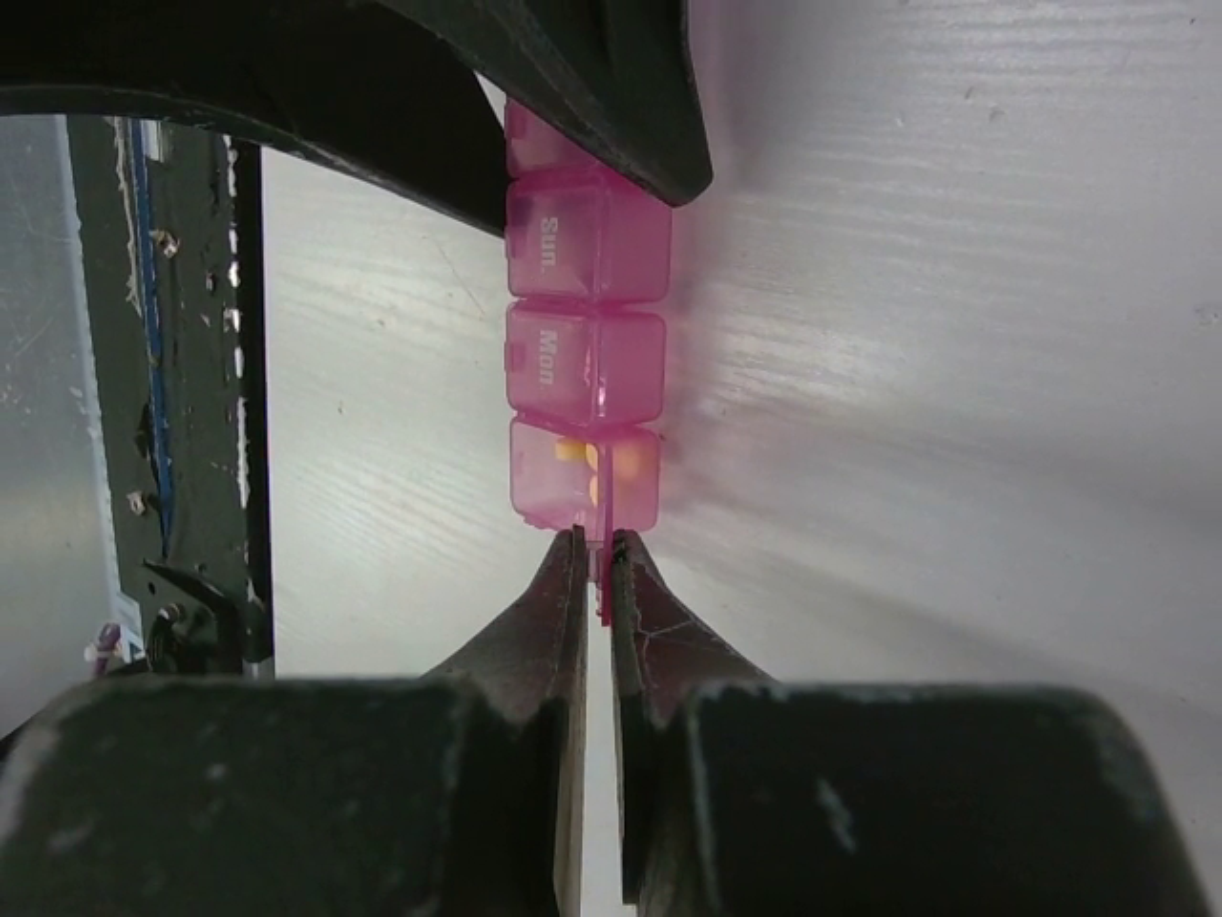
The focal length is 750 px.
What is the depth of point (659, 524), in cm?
19.9
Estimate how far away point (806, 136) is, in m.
0.16
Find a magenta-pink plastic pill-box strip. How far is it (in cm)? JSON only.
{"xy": [587, 237], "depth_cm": 15.9}
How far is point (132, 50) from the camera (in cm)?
12.2
